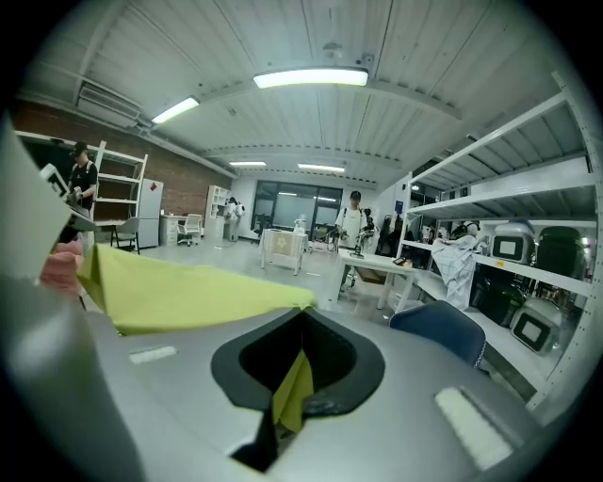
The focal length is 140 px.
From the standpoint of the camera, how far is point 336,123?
2029 mm

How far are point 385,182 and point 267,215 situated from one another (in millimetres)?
4131

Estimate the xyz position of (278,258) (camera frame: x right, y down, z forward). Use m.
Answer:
(-0.655, 0.476, 3.456)

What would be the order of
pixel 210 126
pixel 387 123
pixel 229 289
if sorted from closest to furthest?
1. pixel 229 289
2. pixel 387 123
3. pixel 210 126

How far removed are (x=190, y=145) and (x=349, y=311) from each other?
18.035 feet

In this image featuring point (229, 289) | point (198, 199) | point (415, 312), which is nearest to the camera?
point (415, 312)

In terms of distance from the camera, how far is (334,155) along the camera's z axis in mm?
2941

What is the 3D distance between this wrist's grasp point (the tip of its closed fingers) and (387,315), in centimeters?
211.4

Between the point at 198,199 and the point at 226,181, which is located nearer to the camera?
the point at 198,199

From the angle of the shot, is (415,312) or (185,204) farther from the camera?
(185,204)

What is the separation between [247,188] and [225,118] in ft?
10.262

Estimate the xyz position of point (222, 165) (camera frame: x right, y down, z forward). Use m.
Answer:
(-2.962, -2.677, 4.377)

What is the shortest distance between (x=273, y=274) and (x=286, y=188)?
134.36 inches

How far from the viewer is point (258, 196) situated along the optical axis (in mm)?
5049

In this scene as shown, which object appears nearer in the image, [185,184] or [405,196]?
[185,184]

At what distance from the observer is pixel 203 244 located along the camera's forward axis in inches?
139.45

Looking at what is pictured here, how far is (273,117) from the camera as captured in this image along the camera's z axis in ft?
6.706

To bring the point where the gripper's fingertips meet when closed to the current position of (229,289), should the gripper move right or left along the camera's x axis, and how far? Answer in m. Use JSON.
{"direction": "left", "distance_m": 0.341}

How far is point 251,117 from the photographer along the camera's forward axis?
204.5cm

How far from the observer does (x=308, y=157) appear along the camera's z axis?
3.588 metres

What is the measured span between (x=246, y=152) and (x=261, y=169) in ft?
5.584

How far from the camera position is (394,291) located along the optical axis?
2405 millimetres

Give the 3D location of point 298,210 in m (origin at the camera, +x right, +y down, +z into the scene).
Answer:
(-0.236, -1.020, 4.949)

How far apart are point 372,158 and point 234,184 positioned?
4.944 meters

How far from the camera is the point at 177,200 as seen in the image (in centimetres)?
321.1

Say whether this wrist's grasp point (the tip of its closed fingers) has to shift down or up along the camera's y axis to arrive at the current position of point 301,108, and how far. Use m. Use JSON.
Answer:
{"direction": "up", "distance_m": 2.128}

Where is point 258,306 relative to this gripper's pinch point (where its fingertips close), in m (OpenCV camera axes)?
(-0.177, 0.214, 0.412)
